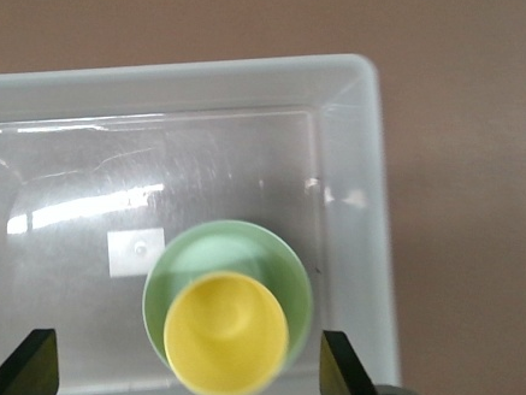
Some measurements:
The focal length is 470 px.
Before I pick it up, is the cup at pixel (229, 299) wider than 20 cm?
No.
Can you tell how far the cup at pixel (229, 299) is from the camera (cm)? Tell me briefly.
The range from the camera to the cup at pixel (229, 299) is 33.4 cm.
